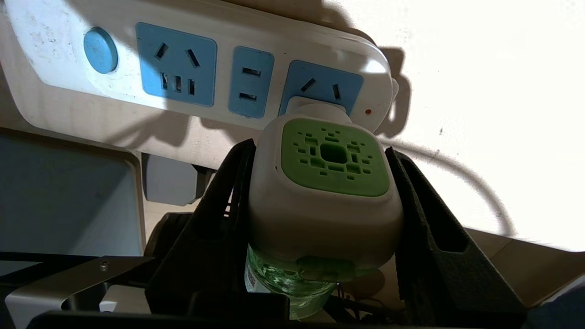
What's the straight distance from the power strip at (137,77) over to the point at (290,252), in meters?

0.105

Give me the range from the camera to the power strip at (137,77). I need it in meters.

0.129

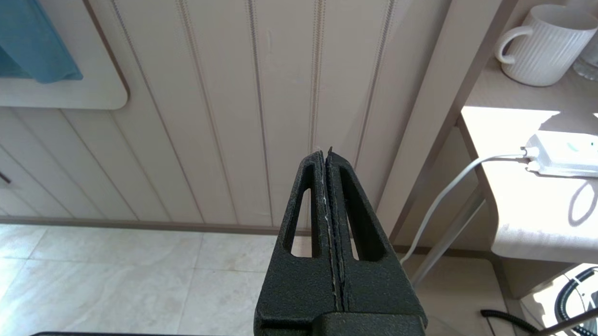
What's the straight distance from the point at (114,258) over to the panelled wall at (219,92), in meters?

0.882

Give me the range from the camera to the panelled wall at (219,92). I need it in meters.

0.742

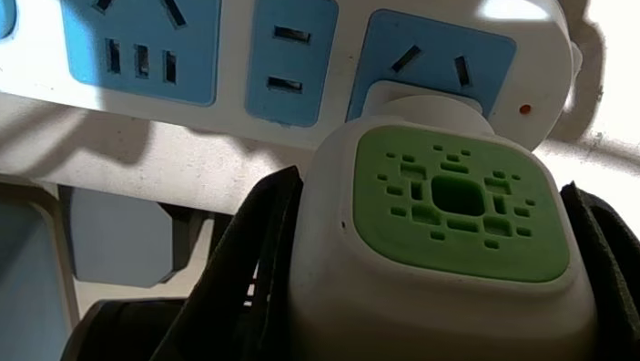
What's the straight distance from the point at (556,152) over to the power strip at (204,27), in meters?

0.123

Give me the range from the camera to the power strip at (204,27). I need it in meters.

0.130

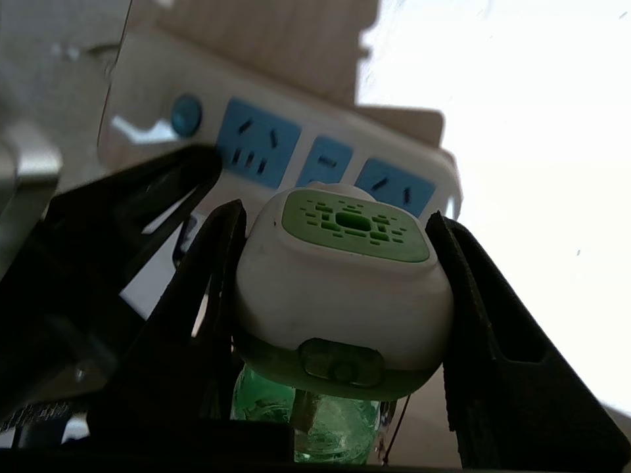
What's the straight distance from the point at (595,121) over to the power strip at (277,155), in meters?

0.152

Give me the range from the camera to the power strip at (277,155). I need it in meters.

0.198

